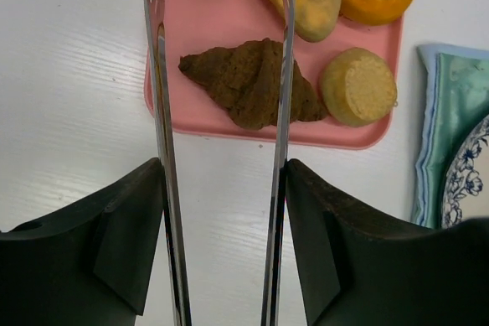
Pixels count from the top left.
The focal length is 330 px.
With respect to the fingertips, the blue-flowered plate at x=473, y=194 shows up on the right side of the frame.
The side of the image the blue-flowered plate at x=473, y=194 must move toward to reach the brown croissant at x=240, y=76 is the left.
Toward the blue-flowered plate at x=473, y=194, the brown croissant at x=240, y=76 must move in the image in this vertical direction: down.
